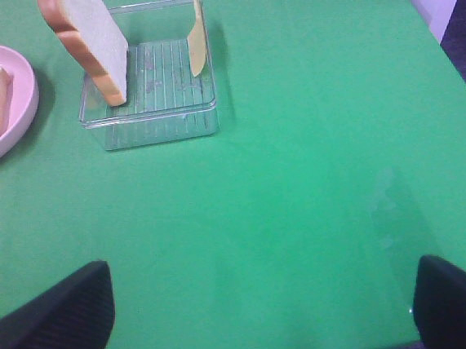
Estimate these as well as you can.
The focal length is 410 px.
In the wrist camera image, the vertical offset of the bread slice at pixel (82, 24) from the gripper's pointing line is 7.3 cm up.
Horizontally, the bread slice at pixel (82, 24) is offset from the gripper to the left.
